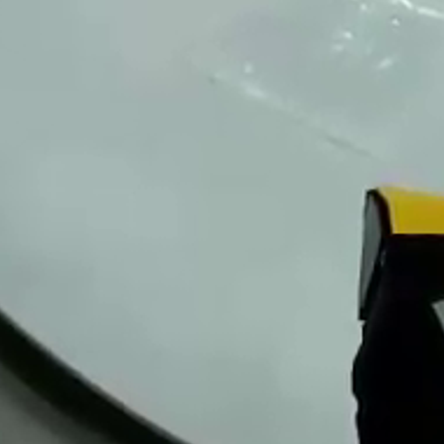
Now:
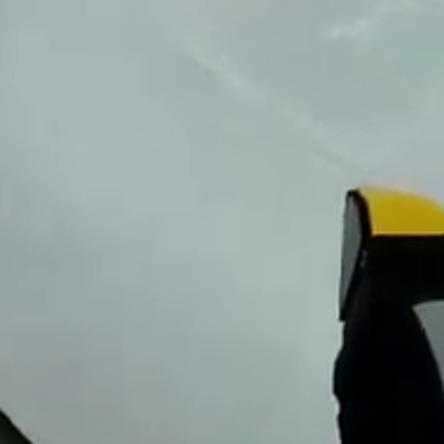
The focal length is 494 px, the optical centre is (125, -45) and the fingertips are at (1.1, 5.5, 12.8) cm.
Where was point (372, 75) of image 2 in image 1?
[365, 80]
